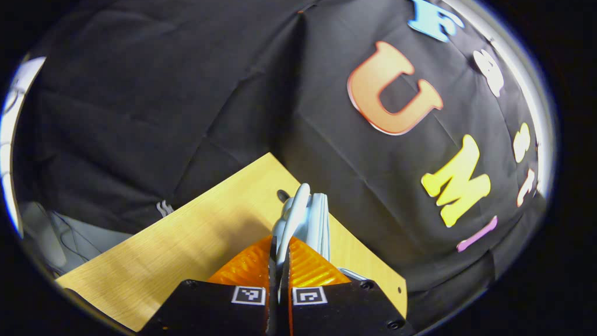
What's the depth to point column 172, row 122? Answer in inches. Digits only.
16.6
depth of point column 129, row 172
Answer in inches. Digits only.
16.3
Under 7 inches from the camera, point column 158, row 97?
nope
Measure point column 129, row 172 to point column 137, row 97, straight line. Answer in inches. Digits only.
11.7
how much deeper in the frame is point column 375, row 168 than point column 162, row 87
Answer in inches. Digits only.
8.9
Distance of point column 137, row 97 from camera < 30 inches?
yep
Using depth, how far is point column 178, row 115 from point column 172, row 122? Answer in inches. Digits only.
1.3
